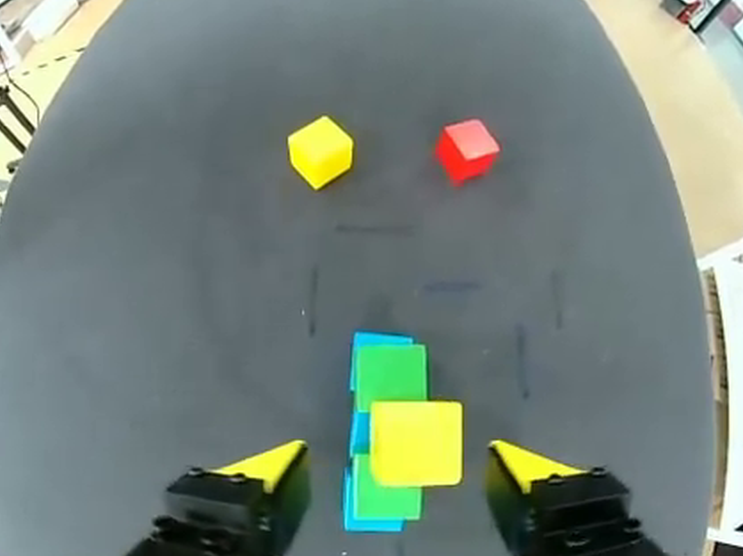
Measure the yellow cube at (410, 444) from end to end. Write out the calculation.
Physical size ≈ 3.2 cm
Endpoints: (370, 444), (461, 444)
Apparent size = 461 - 370 = 91 px
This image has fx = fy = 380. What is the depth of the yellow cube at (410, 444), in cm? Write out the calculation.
Distance = focal length * physical size / apparent size = 380 * 3.2 / 91 = 13.4 cm
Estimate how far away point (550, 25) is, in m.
0.336
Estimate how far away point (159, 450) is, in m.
0.179
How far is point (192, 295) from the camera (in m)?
0.204
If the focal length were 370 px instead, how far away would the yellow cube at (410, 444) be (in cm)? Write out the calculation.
Distance = focal length * physical size / apparent size = 370 * 3.2 / 91 = 13.0 cm
